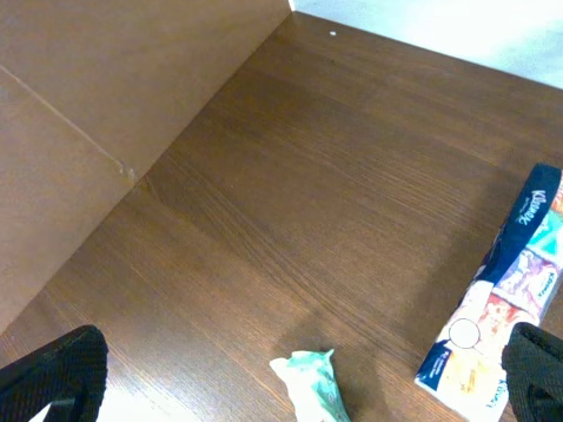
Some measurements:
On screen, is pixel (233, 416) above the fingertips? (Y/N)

N.

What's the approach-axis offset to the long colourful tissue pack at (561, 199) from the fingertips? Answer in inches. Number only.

11.0

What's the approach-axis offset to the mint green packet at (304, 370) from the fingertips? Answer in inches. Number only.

7.8

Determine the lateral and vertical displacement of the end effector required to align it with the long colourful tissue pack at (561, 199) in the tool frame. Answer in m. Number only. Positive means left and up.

[-0.244, -0.087]

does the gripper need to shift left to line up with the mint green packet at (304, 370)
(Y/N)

Y.

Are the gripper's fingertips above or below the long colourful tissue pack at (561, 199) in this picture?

Below.

